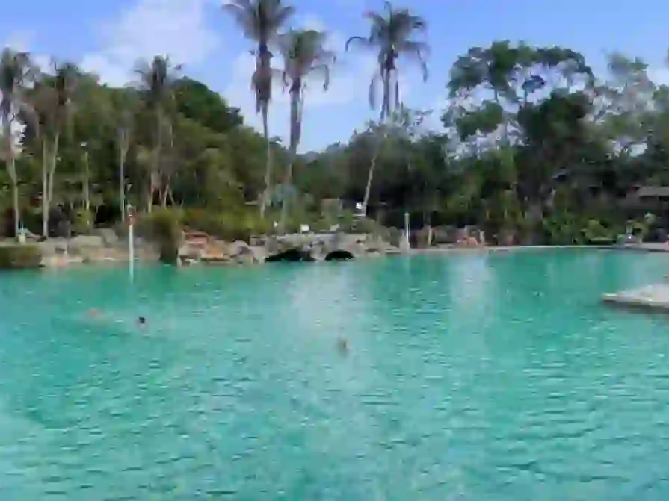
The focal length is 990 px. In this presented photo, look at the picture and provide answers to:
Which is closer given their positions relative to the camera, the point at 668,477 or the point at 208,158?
the point at 668,477

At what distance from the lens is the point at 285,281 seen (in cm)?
2975

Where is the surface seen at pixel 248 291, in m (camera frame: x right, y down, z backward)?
(-2.28, 1.09, -26.34)

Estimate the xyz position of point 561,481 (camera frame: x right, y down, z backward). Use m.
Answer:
(1.96, 2.00, -8.59)

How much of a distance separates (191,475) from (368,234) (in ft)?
115

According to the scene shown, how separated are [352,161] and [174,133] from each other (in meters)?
12.3

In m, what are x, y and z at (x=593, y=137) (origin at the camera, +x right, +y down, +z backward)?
(14.18, -6.21, -54.43)

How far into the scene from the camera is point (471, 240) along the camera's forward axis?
4866 centimetres

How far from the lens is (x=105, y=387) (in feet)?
43.2

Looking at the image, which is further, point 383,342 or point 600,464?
point 383,342

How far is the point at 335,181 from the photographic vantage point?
58.4 metres

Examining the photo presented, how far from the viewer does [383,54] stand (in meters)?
47.7

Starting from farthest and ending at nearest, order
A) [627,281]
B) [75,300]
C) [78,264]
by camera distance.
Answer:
[78,264], [627,281], [75,300]

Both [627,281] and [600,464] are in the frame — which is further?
[627,281]

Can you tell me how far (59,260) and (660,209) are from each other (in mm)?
33007

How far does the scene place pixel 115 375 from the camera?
14.0 metres

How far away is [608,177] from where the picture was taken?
55753 millimetres

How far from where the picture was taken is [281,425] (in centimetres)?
1083

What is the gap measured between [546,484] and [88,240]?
105ft

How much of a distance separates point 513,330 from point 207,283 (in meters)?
12.9

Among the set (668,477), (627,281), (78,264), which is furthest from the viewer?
(78,264)

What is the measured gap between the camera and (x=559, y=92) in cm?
5457

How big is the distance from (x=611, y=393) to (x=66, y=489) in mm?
6865
